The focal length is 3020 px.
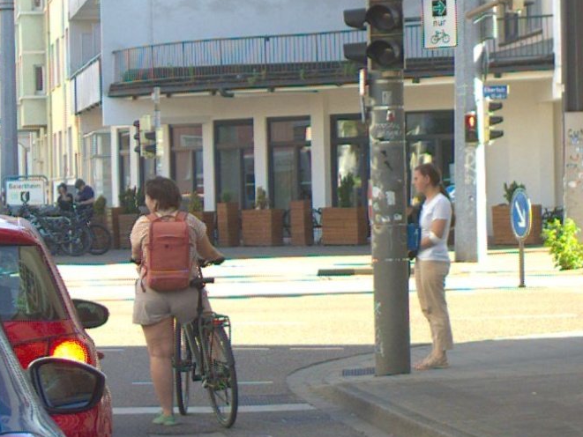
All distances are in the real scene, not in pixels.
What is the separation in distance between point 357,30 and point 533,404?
183 ft

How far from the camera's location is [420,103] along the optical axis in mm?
69355

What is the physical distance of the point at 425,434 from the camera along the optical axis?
61.9 feet

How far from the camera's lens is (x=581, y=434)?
17.1 meters

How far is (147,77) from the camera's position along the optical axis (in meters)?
74.0

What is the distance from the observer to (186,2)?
242ft

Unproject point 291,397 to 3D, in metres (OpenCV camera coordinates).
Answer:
(0.00, 1.34, 22.64)

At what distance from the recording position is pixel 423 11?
74.7 metres

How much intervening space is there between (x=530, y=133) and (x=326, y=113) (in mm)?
5802

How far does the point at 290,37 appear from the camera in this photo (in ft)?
243

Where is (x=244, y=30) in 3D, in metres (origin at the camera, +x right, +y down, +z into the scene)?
(-1.15, -4.57, 74.06)

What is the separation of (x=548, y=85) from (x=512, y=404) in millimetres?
48979

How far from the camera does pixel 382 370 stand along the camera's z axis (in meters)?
24.9

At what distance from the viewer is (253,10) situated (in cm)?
7409

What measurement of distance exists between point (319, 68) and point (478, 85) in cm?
691

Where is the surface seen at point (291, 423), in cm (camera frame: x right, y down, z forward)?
(0, 137, 2036)
